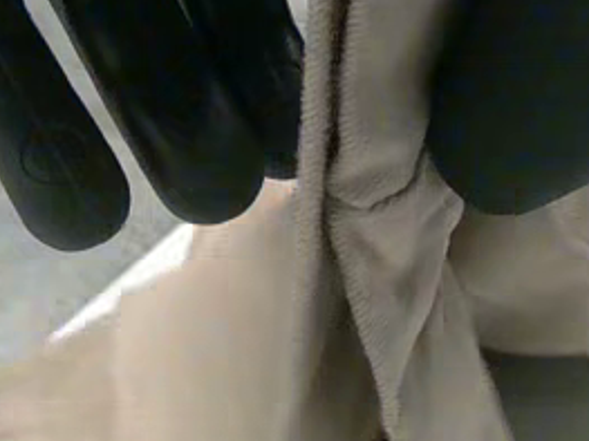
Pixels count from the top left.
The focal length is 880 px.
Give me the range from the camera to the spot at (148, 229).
27.8 inches.
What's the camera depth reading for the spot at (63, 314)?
26.5 inches.
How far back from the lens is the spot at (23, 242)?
25.9 inches.
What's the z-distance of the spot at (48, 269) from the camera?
26.3 inches.
